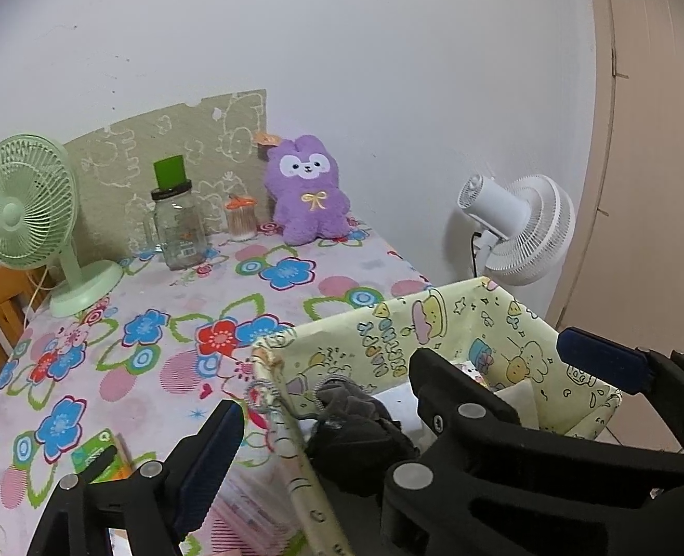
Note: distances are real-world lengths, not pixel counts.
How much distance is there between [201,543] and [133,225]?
60.0 centimetres

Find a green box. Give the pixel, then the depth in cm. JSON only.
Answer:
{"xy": [106, 440], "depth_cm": 19.0}

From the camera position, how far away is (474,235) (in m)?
0.681

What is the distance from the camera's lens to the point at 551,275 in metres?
1.056

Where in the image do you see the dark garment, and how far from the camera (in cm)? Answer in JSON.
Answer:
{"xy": [358, 439], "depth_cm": 14.7}

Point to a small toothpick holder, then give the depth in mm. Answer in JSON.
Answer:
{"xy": [241, 218], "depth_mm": 557}

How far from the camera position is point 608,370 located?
0.331 ft

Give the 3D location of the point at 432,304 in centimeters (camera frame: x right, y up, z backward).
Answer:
(6.7, -1.9, -23.0)

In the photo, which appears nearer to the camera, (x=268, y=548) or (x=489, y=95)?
(x=268, y=548)

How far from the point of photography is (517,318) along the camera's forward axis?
0.701 feet

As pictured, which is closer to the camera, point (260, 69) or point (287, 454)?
point (287, 454)

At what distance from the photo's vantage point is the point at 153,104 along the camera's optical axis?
46.2 centimetres

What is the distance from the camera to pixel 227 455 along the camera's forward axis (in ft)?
0.291

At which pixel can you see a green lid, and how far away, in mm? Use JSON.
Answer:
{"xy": [169, 173], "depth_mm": 432}

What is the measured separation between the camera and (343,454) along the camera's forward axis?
14.5 centimetres

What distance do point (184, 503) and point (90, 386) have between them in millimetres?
335

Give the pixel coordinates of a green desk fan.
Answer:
[31,210]

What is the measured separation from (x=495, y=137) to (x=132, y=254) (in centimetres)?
92.5

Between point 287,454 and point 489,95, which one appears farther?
point 489,95

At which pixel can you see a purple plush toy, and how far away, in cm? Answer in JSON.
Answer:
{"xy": [309, 189], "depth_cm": 53.1}

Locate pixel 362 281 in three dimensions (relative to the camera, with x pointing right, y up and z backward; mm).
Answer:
(27, -5, -433)

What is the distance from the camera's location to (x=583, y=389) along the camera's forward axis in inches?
6.22

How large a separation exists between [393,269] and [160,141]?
1.624 ft
